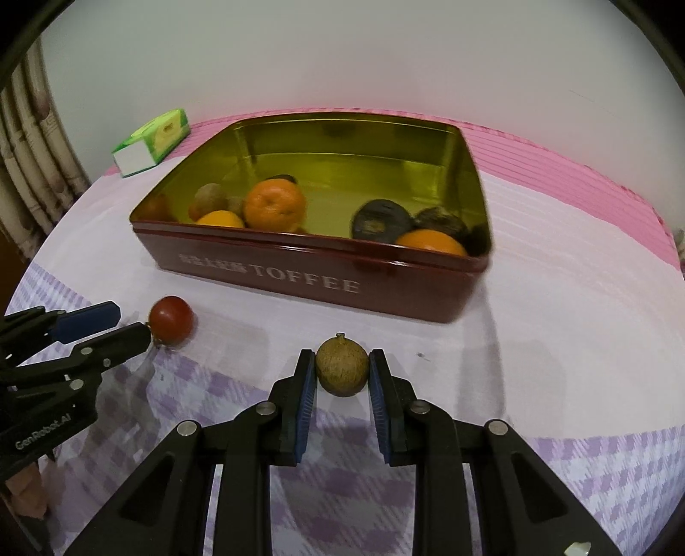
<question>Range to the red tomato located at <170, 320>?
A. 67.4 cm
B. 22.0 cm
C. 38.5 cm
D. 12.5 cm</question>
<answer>D</answer>
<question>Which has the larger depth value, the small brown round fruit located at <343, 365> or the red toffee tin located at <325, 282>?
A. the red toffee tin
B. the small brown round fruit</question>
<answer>A</answer>
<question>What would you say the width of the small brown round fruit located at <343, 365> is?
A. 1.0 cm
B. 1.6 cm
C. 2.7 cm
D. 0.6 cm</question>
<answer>C</answer>
